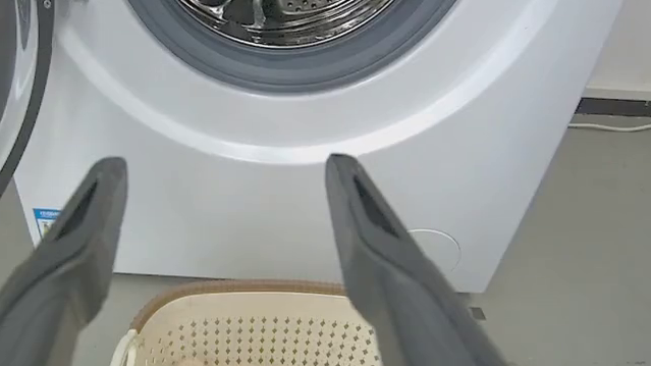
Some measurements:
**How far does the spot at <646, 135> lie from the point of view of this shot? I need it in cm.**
116.8 cm

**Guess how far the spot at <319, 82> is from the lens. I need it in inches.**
20.2 in

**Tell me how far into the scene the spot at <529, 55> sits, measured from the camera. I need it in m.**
0.494 m

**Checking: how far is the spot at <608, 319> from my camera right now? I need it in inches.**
30.0 in

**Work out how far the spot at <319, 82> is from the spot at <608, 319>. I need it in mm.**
546 mm

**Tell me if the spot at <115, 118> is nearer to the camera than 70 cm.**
yep

